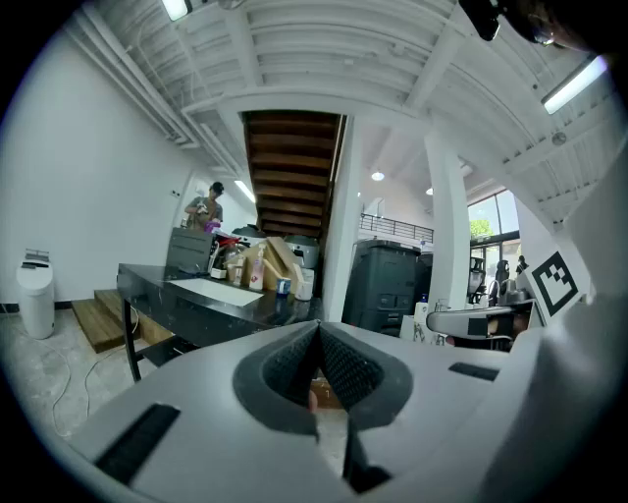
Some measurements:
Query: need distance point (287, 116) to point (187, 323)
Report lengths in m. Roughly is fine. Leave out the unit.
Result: 2.2
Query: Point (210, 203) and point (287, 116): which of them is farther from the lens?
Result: point (210, 203)
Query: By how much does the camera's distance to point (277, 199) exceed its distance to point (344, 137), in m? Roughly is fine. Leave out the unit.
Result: 0.7
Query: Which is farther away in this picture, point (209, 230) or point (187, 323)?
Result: point (209, 230)
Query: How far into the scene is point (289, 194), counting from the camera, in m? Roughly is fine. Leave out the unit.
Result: 2.3
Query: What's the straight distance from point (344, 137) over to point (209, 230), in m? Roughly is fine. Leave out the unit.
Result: 2.2
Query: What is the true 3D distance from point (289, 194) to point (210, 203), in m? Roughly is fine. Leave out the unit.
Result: 1.2
